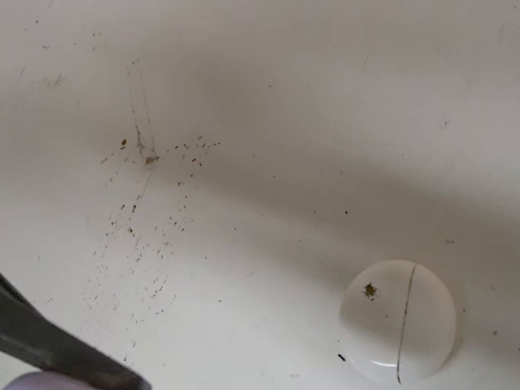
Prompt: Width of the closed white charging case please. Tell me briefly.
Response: Maybe 48 millimeters.

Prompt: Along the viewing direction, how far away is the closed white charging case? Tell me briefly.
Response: I'd say 212 millimeters.

